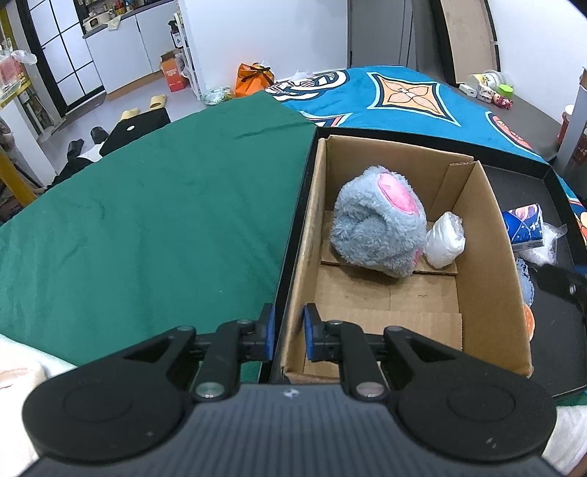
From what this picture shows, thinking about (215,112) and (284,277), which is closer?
(284,277)

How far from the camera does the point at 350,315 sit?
0.23m

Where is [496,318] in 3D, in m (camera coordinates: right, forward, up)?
(0.151, 0.151, -0.055)

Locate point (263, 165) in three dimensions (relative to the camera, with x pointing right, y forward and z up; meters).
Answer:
(-0.036, 0.374, 0.111)

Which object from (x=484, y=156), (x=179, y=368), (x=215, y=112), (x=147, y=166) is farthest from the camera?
(x=215, y=112)

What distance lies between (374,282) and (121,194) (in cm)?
39.8

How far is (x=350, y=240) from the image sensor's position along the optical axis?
0.22m

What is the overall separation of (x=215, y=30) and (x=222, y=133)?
3.643 ft

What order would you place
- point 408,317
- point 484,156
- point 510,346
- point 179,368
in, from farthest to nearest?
point 484,156, point 408,317, point 510,346, point 179,368

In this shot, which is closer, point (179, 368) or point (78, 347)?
point (179, 368)

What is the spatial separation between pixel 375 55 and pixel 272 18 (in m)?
0.60

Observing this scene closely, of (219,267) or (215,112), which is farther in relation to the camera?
(215,112)

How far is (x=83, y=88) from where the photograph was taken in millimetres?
1921

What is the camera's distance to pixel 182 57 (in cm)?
139.8

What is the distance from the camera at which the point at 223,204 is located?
0.34m

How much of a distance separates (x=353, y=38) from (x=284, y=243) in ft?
5.39

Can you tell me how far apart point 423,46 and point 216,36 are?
41.19 inches

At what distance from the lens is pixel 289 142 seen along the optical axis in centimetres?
40.0

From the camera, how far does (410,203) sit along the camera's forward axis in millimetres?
203

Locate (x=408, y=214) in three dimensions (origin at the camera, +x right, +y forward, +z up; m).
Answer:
(0.090, 0.193, 0.022)

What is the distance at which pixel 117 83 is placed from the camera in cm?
181.1

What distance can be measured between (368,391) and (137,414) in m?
0.06

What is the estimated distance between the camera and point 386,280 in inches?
9.55
